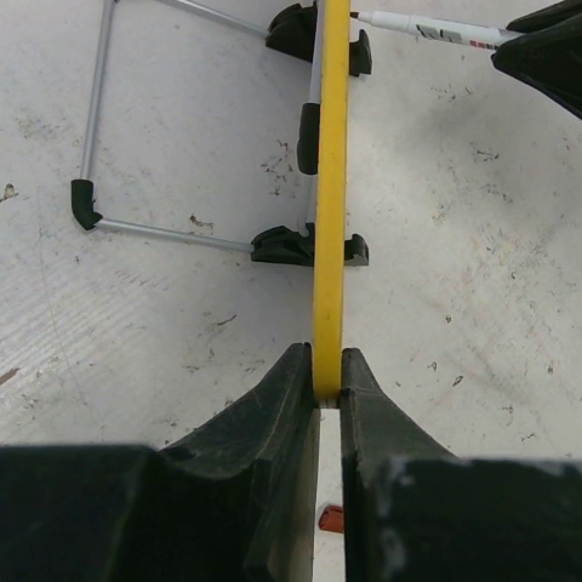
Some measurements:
- What is the forward (approach-axis) distance from the jaw tips to the white marker? A rough figure will do.
- Still 20 centimetres.
- Test item: indicate whether the white marker is located left or right of the gripper.
- Right for the white marker.
